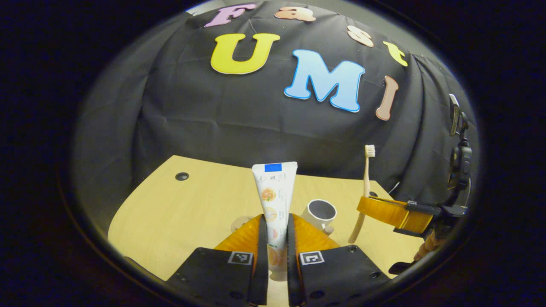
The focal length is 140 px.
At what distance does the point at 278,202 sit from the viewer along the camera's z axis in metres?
0.114

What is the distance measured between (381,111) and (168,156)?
4.399ft

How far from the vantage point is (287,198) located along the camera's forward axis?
4.55 inches

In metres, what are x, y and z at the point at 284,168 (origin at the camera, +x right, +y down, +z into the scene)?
(0.009, 0.012, 0.116)

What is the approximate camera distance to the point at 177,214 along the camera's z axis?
29.8 cm

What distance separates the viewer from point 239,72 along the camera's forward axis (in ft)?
1.785

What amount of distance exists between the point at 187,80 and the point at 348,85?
2.815 feet

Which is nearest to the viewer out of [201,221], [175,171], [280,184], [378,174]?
[280,184]

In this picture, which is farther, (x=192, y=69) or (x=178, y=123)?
(x=178, y=123)

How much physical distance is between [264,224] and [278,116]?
1.970 feet

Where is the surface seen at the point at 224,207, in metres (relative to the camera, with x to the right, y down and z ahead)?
(-0.157, 0.187, 0.387)

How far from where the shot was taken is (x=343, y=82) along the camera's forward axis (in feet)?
1.756

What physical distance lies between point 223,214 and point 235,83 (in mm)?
640

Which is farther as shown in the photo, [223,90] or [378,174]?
[378,174]

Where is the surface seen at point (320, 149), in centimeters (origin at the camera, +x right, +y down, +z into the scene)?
(25.4, -3.9, 70.6)

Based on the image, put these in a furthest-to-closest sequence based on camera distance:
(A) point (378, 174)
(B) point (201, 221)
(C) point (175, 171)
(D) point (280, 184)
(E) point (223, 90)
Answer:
(A) point (378, 174)
(E) point (223, 90)
(C) point (175, 171)
(B) point (201, 221)
(D) point (280, 184)

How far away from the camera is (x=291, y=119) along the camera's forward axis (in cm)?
64.1

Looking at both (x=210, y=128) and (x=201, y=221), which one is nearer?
(x=201, y=221)

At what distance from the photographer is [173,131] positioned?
2.078 feet

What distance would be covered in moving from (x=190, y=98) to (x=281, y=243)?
78.3 cm

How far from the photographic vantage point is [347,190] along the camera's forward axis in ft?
1.928

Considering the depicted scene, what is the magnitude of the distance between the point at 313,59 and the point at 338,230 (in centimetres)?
84.0

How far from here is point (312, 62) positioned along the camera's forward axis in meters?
0.509
